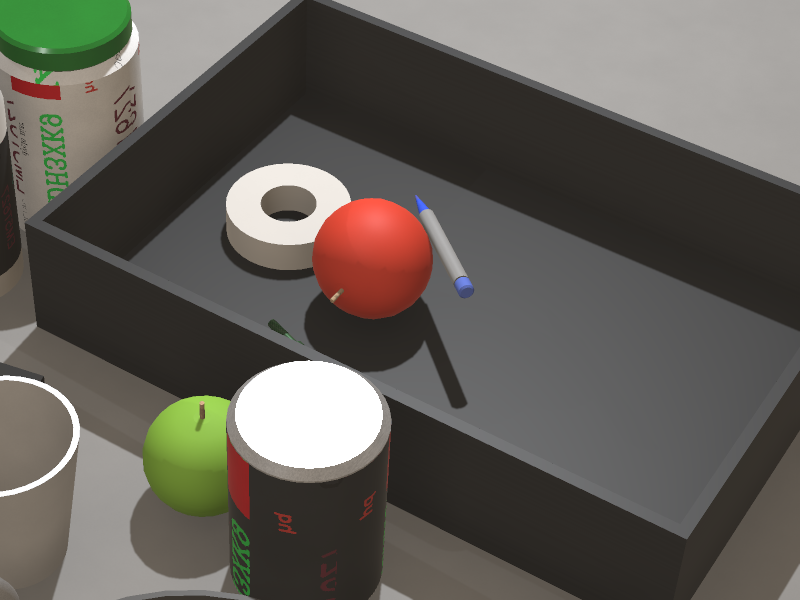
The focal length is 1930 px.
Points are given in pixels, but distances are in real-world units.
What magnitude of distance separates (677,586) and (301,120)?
42.8cm

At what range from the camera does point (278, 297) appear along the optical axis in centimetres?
107.2

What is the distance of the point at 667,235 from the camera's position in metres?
1.11

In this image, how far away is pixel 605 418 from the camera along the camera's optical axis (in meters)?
1.02

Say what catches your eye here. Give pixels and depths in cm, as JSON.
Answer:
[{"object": "pen", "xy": [444, 250], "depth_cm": 102.5}]

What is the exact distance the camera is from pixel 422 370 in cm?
103.6

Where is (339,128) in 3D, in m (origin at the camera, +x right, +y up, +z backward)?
(-0.037, 0.105, -1.184)

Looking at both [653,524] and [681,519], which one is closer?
[653,524]

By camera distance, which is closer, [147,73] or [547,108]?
[547,108]

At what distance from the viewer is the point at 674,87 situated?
1.23m

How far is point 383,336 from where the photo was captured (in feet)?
3.46

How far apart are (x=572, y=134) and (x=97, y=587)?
0.38m

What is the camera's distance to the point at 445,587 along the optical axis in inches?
36.75

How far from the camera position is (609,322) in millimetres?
1069

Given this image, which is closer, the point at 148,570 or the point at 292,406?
the point at 292,406

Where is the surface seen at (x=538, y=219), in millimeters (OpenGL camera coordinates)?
(81, 47, -1130)

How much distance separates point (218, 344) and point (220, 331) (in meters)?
0.01

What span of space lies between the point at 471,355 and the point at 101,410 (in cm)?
20.0
